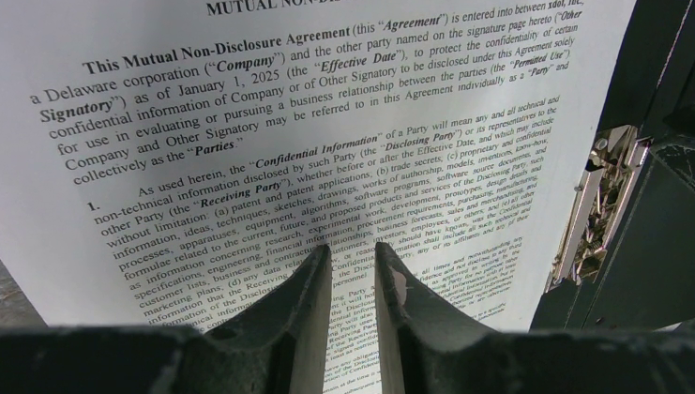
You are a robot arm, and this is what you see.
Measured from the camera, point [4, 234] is 4.1 inches away.
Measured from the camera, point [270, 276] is 5.8 inches away.
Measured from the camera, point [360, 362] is 7.8 inches away.
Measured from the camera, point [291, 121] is 4.6 inches away.
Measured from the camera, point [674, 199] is 8.8 inches away.
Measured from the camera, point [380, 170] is 5.5 inches away.
